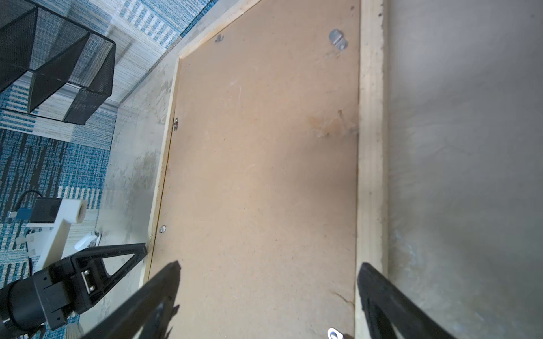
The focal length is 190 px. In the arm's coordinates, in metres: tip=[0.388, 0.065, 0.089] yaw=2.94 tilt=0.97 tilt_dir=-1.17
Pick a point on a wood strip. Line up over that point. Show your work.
Wood strip: at (372, 213)
Where the gripper would land: (323, 258)
Offset right in the picture ≈ 0.038 m
Offset up in the picture ≈ 0.030 m
Picture right, in the arm's axes = (cos(yaw), sin(yaw)) = (cos(2.94), sin(2.94)) = (-0.980, 0.200)
Picture up, in the arm's axes = (-sin(yaw), cos(yaw)) = (-0.200, -0.980)
Move = offset right · picture right + offset up · picture up = 0.038 · (-0.980, 0.200) + 0.030 · (-0.200, -0.980) = (-0.043, -0.022) m
New position = tip + move = (0.388, 0.065) + (-0.043, -0.022) = (0.345, 0.043) m
Length of the move = √((-0.043)² + (-0.022)²) = 0.048 m
Lined up before the move (within 0.02 m)? 0.048 ≥ 0.02, so no
